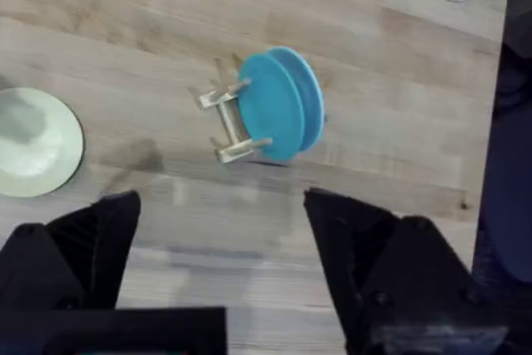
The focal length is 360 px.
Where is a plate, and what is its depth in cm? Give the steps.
Position in the image: (23, 134)
Edges: (23, 88), (23, 196)
Span in the image = 196 − 88 = 108 px
Actual span ≈ 11.3 cm
Distance = focal length × actual span ÷ span in the image = 360 × 11.3 ÷ 108 = 37.7 cm
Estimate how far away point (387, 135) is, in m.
0.49
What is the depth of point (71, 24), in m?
0.40
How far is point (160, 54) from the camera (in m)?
0.42
